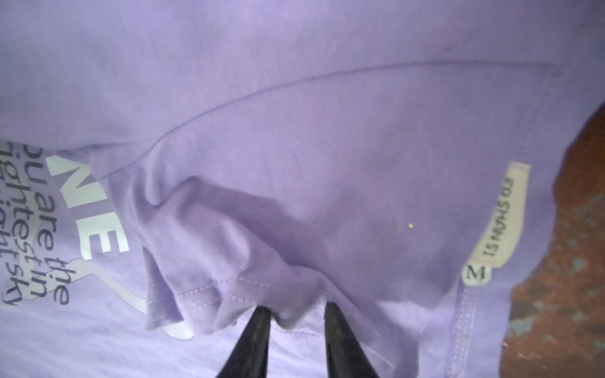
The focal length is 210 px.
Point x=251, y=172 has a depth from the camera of 3.7 inches.
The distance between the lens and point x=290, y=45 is 3.0 inches.
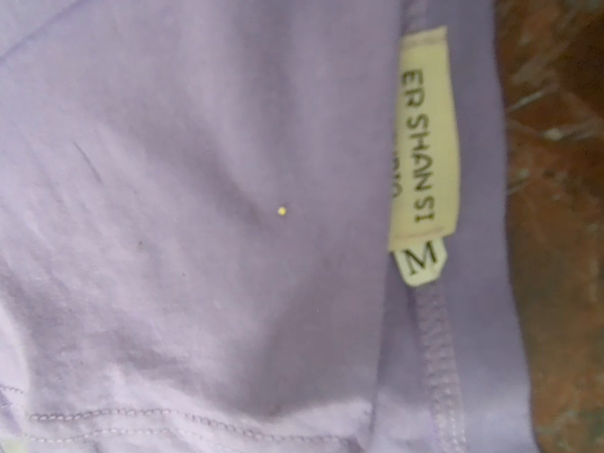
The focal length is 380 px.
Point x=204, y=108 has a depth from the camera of 3.3 inches.
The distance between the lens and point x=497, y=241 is 3.9 inches.
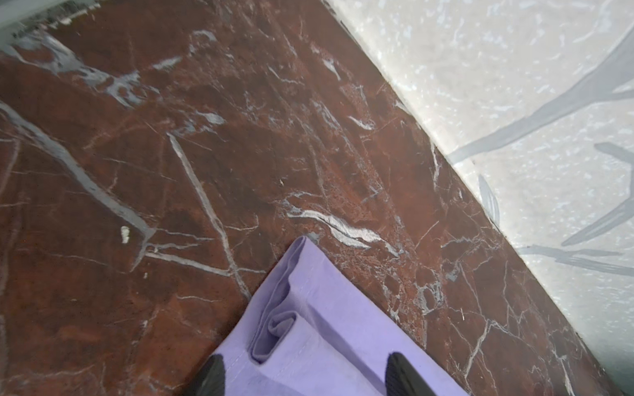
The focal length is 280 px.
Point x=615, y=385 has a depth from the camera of 21.0 inches.
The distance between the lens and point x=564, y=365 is 16.8 inches.
